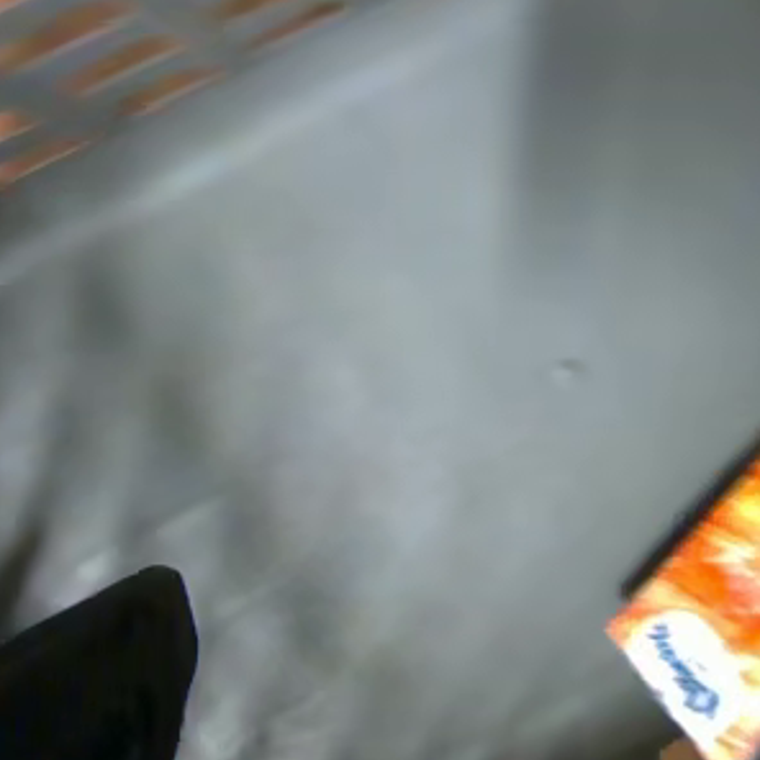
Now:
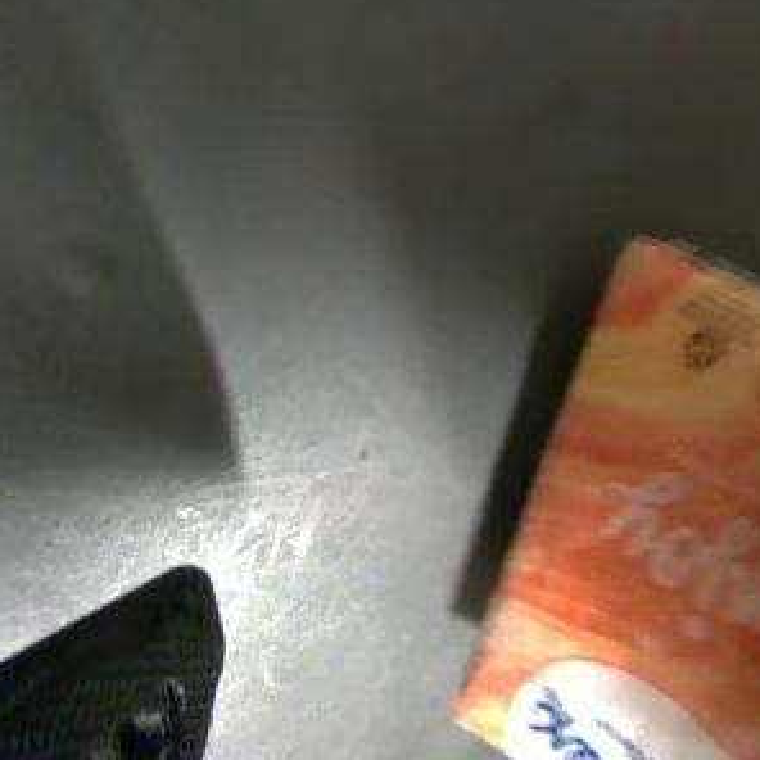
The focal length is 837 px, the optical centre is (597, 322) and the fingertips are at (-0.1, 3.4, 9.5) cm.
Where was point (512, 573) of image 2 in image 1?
[663, 568]
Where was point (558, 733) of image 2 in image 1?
[661, 640]
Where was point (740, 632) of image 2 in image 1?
[757, 616]
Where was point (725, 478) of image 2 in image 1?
out of view
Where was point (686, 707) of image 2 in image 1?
[723, 641]
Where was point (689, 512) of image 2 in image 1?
[754, 563]
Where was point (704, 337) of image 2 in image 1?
out of view
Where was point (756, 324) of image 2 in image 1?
out of view
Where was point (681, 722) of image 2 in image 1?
[718, 647]
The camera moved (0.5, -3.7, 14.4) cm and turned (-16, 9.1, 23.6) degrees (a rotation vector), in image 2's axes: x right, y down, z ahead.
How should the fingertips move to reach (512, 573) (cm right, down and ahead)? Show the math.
Same point in image 1: (663, 568)
Lens distortion: small
With the camera's turn undone = (663, 568) rotated by (16, -9.1, -23.6) degrees = (575, 315)
Parallax in y = 315 − 573 = -258 px
Pixels from centre = 315 − 322 = -7 px
Depth = (focal length × move down − pixels from centre × move ahead) ÷ parallax = (837 × (-3.7) − (-7) × 14.4) ÷ (-258) = (-3096.9 − (-100.8)) ÷ (-258) = -2996.1 ÷ (-258) = 11.6 cm
Right of the camera = (x − centre x) × depth ÷ focal length = (512 − 597) × 11.6 ÷ 837 = -1.2 cm
Down from the camera = (y − centre y) × depth ÷ focal length = (573 − 322) × 11.6 ÷ 837 = 3.5 cm
Offset = (right, down, depth) − fingertips = (-1.2, 3.5, 11.6) − (-0.1, 3.4, 9.5) = (-1.1, 0.1, 2.1) cm
Would the fingertips close on that exact spot? no
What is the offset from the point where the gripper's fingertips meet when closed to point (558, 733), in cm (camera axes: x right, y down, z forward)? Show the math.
Same point in image 1: (661, 640)
Lens distortion: small
With the camera's turn undone = (661, 640) rotated by (16, -9.1, -23.6) degrees = (599, 375)
Parallax in y = 375 − 733 = -358 px
Pixels from centre = 375 − 322 = 53 px
Depth = (focal length × move down − pixels from centre × move ahead) ÷ parallax = (837 × (-3.7) − 53 × 14.4) ÷ (-358) = (-3096.9 − 763.2) ÷ (-358) = -3860.1 ÷ (-358) = 10.8 cm
Right of the camera = (x − centre x) × depth ÷ focal length = (558 − 597) × 10.8 ÷ 837 = -0.5 cm
Down from the camera = (y − centre y) × depth ÷ focal length = (733 − 322) × 10.8 ÷ 837 = 5.3 cm
Offset = (right, down, depth) − fingertips = (-0.5, 5.3, 10.8) − (-0.1, 3.4, 9.5) = (-0.4, 1.9, 1.3) cm
Would the fingertips close on that exact spot? no
